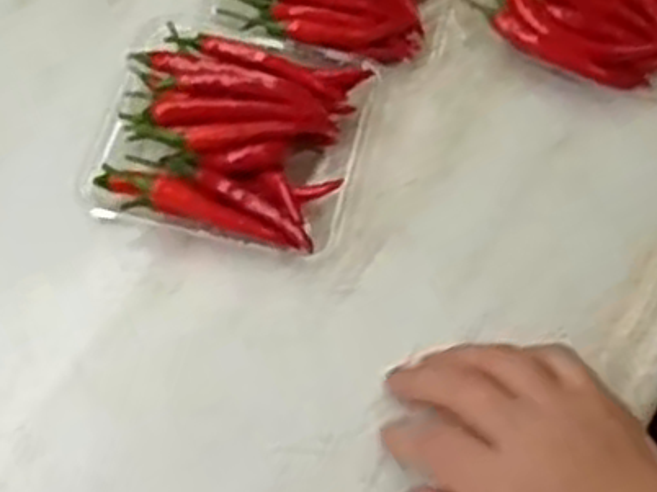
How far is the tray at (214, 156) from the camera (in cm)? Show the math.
Edge pixels: (114, 126), (345, 181)
Physical size ~ 11.6 cm
Size in the image = sqrt((345 - 114)**2 + (181 - 126)**2) = 237 px
Focal length ~ 1120 px
Distance = focal length * physical size / size in the image = 1120 * 11.6 / 237 = 54.8 cm
